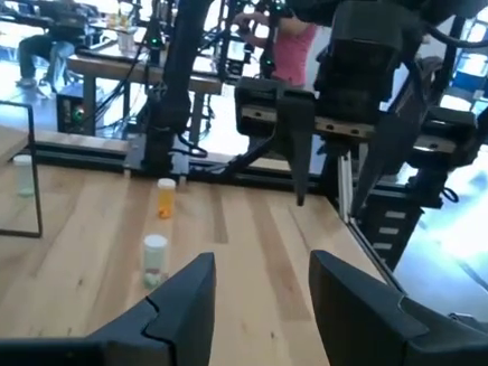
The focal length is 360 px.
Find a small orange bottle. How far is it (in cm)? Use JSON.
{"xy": [166, 184], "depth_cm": 57.9}
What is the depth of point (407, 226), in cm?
84.2
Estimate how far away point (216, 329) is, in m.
0.41
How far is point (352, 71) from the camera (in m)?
0.27
